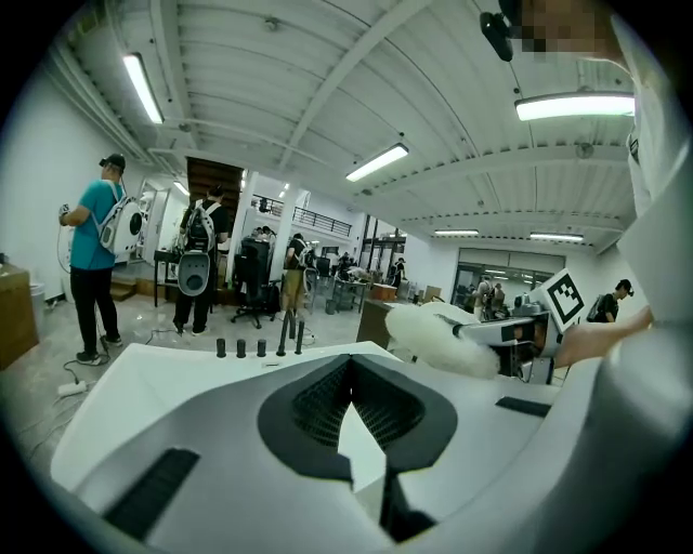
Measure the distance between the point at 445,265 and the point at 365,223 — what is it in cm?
297.8

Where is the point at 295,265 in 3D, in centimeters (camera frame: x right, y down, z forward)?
(-87.5, -19.0, 261.5)

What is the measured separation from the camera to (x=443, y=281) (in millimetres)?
4794

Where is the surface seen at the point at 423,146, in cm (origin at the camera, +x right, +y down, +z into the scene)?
(100.9, -174.5, 172.0)

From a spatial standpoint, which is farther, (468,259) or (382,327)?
(468,259)

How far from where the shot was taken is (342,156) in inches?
91.32

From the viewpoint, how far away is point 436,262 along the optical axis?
4980mm

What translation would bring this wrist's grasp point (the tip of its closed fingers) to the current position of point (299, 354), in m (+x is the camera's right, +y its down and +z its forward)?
(-0.277, 0.375, 0.724)

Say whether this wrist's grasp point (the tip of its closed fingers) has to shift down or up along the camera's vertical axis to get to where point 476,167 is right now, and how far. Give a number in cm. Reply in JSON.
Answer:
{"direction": "up", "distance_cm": 149.6}

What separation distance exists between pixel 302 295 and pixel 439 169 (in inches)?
118.64

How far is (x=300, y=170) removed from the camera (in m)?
2.892

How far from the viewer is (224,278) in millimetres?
2660

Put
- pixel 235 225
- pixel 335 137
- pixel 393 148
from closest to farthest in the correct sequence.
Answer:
1. pixel 393 148
2. pixel 335 137
3. pixel 235 225

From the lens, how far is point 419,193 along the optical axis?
297.0cm

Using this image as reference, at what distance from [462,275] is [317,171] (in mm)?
5261

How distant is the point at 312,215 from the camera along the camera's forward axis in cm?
508.9

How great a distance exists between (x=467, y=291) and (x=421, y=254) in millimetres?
1989

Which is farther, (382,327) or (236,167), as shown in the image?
(236,167)

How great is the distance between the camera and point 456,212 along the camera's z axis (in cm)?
336.8

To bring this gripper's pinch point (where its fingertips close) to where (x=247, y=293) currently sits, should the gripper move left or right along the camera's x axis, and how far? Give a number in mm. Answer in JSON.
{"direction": "left", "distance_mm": 1399}

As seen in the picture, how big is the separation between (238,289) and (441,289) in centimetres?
530.2

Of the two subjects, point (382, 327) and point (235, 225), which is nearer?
point (382, 327)

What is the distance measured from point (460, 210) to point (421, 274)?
2.578 meters

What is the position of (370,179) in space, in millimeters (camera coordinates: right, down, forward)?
(442, -1917, 2891)

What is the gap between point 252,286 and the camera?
206.2 cm

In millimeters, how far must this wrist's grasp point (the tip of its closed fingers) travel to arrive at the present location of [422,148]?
2644

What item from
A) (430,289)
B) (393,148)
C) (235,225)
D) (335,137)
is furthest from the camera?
(430,289)
